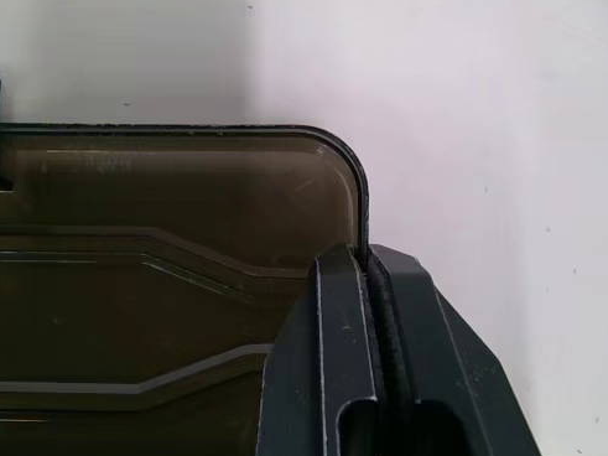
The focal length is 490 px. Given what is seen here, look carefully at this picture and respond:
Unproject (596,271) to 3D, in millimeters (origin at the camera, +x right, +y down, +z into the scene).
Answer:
(70, 11, 119)

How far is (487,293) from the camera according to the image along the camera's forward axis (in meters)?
0.115

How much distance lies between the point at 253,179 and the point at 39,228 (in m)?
0.049

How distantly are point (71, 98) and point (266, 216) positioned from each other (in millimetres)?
55

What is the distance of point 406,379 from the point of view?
6.1cm

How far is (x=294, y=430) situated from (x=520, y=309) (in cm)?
7.9

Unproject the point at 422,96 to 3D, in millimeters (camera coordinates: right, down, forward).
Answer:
(29, -32, 119)

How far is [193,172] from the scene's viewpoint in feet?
0.350

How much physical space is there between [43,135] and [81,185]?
1.5 centimetres

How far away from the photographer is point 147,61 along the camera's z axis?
4.58 inches

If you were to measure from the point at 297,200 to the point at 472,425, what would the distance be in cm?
6.1

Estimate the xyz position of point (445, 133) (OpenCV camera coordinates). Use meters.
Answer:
(0.034, -0.023, 0.119)

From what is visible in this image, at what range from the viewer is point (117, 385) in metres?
0.102

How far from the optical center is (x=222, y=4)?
120 millimetres

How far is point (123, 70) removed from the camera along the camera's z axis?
0.379 feet

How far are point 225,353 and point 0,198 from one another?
6.0cm

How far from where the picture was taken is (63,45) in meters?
0.116

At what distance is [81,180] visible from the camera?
0.106m
